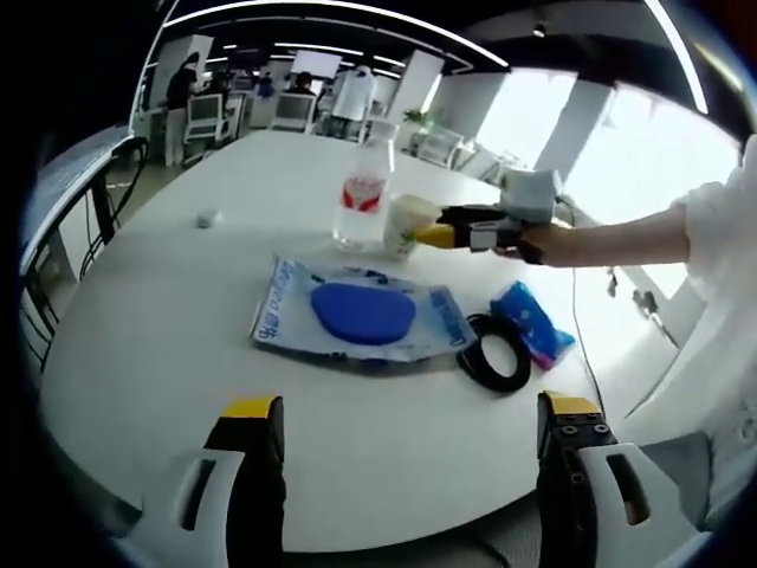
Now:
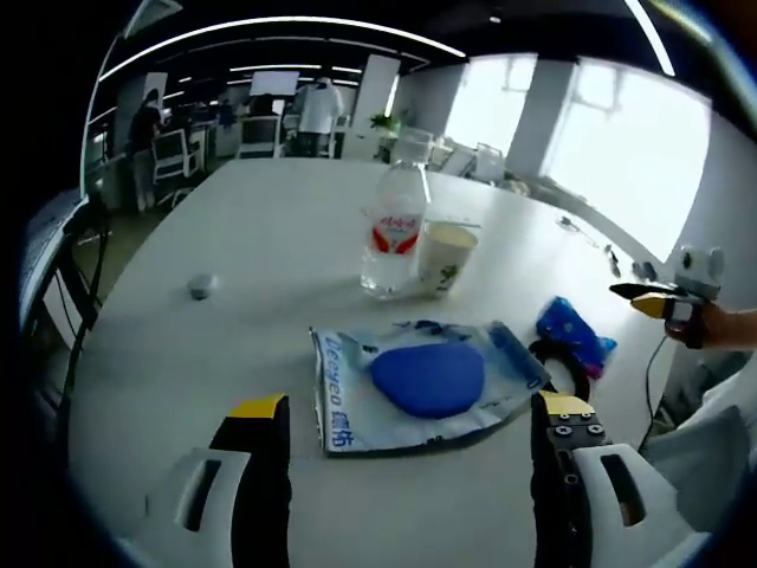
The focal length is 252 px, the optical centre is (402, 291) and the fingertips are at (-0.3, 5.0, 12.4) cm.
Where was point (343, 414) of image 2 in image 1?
[276, 317]
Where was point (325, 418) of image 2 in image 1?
[260, 314]
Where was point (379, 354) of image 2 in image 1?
[323, 284]
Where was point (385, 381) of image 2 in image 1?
[319, 303]
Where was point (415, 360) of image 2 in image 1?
[352, 295]
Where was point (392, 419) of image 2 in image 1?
[312, 330]
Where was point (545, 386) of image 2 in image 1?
[472, 348]
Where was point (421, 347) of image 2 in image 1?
[361, 287]
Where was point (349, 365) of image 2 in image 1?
[296, 285]
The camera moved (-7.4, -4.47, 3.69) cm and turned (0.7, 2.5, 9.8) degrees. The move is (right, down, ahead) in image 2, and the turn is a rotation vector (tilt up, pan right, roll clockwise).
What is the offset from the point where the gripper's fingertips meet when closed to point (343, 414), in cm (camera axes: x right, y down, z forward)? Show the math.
Match in image 1: (276, 317)
Lens distortion: too large to triangulate
Estimated depth ≈ 16.7 cm
Right of the camera ≈ -4.4 cm
Down from the camera ≈ 9.2 cm
From the fingertips = (right, down, depth) − fingertips = (-4.4, 9.2, 16.7) − (-0.3, 5.0, 12.4) = (-4.1, 4.2, 4.3) cm
Between the fingers? no
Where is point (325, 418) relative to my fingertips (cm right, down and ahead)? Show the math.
Match in image 1: (260, 314)
Lens distortion: too large to triangulate
Estimated depth ≈ 15.4 cm
Right of the camera ≈ -5.4 cm
Down from the camera ≈ 8.9 cm
From the fingertips = (right, down, depth) − fingertips = (-5.4, 8.9, 15.4) − (-0.3, 5.0, 12.4) = (-5.1, 3.9, 3.0) cm
Between the fingers? no
